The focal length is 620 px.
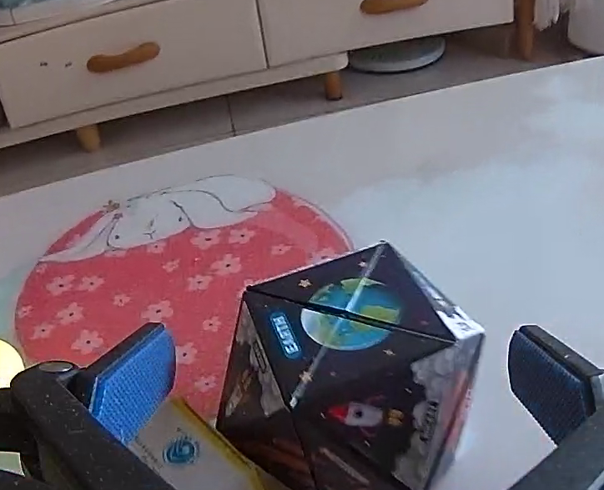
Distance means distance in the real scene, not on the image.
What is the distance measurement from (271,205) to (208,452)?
0.383 ft

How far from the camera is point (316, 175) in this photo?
0.27 meters

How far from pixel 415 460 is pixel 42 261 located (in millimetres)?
183

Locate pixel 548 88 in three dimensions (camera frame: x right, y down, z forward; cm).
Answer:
(12.9, -8.2, 30.2)

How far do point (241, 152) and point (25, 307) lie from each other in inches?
4.88

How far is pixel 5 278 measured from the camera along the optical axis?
24.3 centimetres

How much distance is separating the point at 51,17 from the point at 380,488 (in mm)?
1172

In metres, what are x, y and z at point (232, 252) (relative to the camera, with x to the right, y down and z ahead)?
(-0.026, 0.003, 0.233)

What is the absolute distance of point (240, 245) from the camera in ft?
0.78

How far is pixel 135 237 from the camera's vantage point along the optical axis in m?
0.25

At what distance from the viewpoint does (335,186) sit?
257 millimetres

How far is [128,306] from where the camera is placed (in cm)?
21.9

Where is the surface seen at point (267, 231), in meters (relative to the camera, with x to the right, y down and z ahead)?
(-0.013, -0.005, 0.240)

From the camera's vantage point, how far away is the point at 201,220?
0.25 metres

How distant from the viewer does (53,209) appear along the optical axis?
27.7cm

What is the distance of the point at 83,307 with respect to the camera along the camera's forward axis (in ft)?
0.73

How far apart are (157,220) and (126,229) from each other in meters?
0.01
